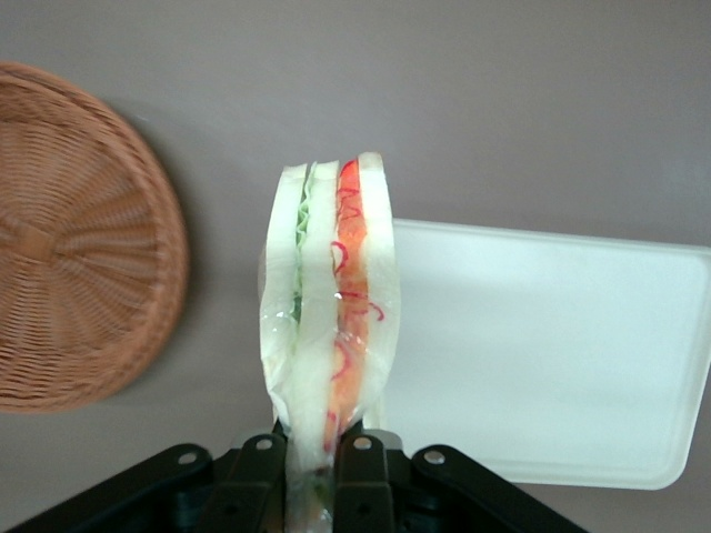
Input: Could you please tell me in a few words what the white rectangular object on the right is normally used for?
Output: Holding or serving items
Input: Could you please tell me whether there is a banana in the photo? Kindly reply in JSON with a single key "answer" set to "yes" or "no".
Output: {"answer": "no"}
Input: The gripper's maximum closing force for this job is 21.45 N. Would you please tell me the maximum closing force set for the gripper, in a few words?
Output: 21.45 N
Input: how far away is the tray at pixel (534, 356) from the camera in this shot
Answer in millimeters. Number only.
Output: 445
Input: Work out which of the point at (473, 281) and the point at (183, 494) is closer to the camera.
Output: point at (183, 494)
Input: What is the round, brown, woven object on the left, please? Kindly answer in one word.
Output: Basket
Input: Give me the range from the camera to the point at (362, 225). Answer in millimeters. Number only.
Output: 142
